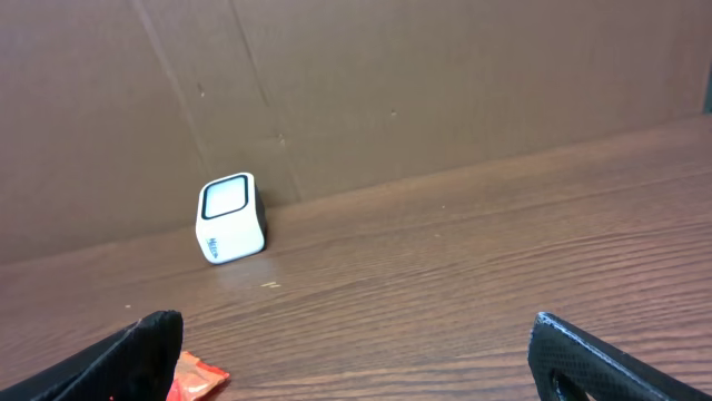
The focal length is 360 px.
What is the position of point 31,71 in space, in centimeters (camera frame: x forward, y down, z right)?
(59.1, -21.0, -53.1)

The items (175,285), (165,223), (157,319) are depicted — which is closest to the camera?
(157,319)

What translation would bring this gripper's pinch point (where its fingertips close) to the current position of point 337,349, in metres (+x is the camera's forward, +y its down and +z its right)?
(0.238, 0.104, -0.014)

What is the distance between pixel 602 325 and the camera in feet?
0.93

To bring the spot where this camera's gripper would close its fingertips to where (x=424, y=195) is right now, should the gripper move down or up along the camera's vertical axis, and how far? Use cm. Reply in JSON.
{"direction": "up", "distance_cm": 4.0}

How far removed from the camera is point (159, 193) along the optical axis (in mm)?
676

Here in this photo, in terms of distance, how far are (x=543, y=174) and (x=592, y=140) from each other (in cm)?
13.7

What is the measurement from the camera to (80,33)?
56.2cm

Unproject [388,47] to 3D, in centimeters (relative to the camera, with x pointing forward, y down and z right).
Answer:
(54.8, -23.0, 5.5)

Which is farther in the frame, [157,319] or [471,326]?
[471,326]

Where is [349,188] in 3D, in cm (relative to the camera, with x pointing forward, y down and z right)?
(65.2, -1.8, -0.5)

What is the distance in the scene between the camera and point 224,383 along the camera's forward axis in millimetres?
329

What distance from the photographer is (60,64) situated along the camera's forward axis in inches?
22.96

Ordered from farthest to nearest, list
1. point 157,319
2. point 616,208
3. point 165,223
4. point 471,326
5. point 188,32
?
point 165,223 > point 188,32 > point 616,208 > point 471,326 > point 157,319

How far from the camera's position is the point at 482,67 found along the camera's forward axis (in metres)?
0.55

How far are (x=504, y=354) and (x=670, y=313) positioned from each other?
13.2 centimetres

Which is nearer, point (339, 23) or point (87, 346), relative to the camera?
point (87, 346)

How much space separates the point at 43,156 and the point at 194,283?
42.7 centimetres

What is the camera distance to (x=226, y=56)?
1.856 feet

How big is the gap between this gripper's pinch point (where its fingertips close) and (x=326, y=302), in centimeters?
31.1

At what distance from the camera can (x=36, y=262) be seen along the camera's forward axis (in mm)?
733

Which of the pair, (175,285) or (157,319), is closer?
(157,319)

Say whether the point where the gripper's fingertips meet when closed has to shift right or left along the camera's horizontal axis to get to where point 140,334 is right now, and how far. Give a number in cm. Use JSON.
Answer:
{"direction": "left", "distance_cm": 4.7}

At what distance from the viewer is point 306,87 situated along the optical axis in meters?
0.58

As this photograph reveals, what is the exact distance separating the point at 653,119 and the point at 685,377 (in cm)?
49.3

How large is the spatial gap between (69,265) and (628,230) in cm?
87.6

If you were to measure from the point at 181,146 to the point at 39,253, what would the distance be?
0.43 meters
